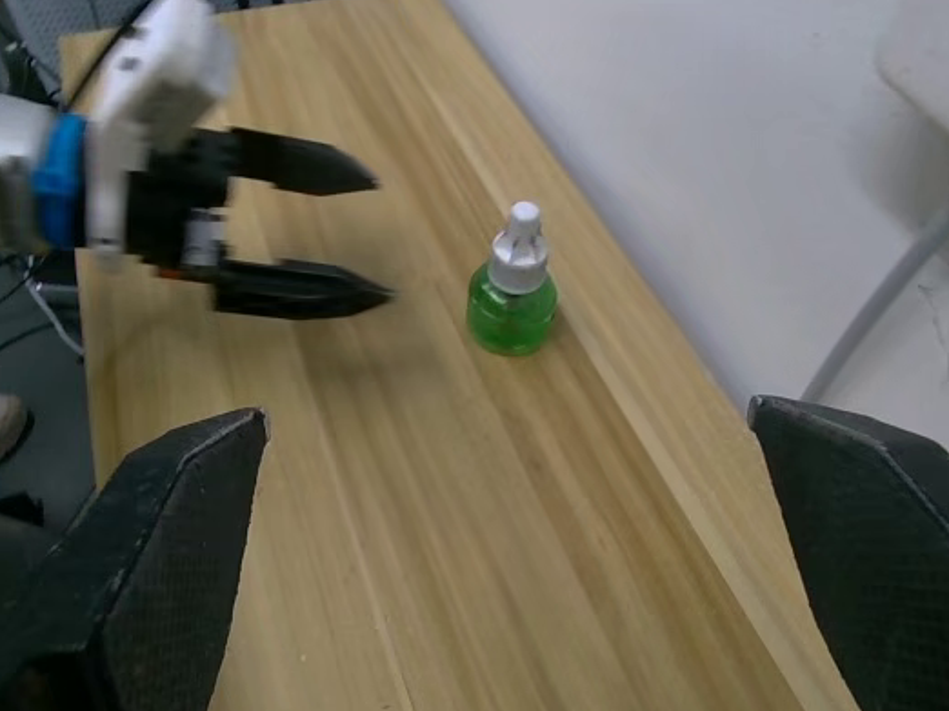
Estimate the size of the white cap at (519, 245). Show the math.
True size ≈ 4.5 cm
Endpoints: (515, 294), (523, 203)
Size in the image = √((523 - 515)² + (294 - 203)²) = 91 px
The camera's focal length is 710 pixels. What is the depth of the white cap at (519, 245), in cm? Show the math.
Depth = focal length × true size / size in the image = 710 × 4.5 / 91 = 35.1 cm
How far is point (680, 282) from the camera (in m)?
0.425
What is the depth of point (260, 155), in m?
0.343
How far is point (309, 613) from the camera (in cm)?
29.5
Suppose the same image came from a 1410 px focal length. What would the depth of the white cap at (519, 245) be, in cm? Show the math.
Depth = focal length × true size / size in the image = 1410 × 4.5 / 91 = 69.7 cm
